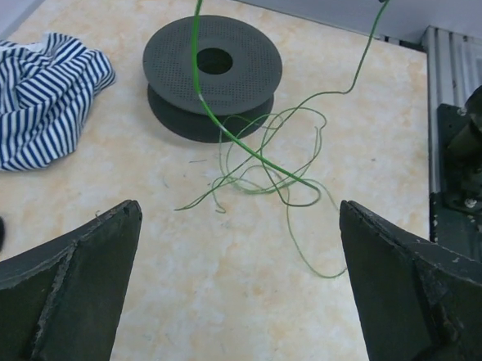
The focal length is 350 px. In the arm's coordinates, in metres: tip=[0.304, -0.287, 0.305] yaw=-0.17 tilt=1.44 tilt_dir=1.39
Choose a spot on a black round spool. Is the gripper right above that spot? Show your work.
Black round spool: pixel (239, 58)
Spot straight below the gripper: (228, 322)
Error right in the image ≈ 0.010 m
Error up in the image ≈ 0.345 m
Image right, in the arm's axes = (cos(yaw), sin(yaw)) = (cos(-0.17), sin(-0.17)) = (0.986, -0.169)
Image up, in the arm's axes = (-sin(yaw), cos(yaw)) = (0.169, 0.986)
Move = error right × image right + error up × image up = 0.010 × (0.986, -0.169) + 0.345 × (0.169, 0.986) = (0.068, 0.338) m
Goal = tip + move = (0.304, -0.287) + (0.068, 0.338) = (0.372, 0.051) m
Length of the move = √(0.068² + 0.338²) = 0.345 m
Lined up (within 0.02 m)? 0.345 ≥ 0.02, so no
